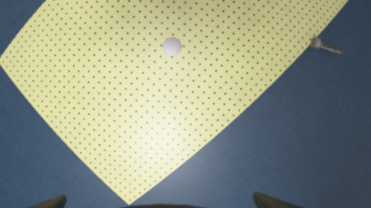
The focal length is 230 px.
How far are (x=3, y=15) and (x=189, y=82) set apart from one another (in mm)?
317

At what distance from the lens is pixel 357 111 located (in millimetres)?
356

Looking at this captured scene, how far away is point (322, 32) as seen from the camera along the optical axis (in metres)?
0.325

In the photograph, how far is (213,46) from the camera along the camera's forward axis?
1.027 feet

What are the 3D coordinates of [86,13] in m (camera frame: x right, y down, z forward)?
(-0.136, -0.128, 0.288)

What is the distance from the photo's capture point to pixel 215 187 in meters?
0.351

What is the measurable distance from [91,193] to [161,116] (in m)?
0.173

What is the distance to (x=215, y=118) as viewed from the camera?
0.330 metres

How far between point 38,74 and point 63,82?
0.149ft

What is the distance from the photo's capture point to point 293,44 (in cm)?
32.3

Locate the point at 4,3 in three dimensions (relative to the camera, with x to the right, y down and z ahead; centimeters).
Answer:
(-28.5, -16.4, 26.9)

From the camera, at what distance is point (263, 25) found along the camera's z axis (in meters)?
0.314

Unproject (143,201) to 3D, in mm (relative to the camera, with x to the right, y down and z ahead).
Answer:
(-65, 156, 345)

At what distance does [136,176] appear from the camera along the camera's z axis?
335 millimetres

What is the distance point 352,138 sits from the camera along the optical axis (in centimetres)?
36.5
